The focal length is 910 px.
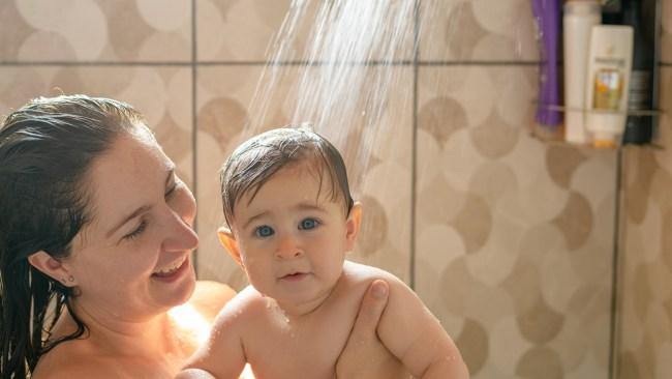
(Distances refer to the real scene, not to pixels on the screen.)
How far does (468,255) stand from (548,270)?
166 millimetres

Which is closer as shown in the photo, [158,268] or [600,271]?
[158,268]

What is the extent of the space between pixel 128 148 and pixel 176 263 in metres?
0.16

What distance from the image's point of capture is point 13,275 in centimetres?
115

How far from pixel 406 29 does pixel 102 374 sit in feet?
2.85

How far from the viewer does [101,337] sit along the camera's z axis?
3.97ft

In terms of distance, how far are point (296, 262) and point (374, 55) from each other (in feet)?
2.33

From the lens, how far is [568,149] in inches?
69.6

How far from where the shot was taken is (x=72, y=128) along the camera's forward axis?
1.10 m

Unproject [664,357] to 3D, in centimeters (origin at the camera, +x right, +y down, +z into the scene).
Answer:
(59, 30, 165)

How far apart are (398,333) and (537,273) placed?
765 mm

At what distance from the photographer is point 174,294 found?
1164mm

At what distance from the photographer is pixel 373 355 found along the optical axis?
43.9 inches

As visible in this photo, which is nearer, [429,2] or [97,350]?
[97,350]

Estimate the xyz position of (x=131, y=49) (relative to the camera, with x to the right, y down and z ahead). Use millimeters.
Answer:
(-372, -255, 1663)

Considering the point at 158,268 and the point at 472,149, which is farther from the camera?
the point at 472,149

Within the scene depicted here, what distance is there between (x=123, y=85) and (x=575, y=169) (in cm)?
87

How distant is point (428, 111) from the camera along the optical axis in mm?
1717

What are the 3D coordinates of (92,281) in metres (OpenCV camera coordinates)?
(-0.31, 0.11, 1.15)

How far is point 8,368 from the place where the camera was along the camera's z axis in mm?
1179

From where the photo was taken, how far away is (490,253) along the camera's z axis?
70.5 inches
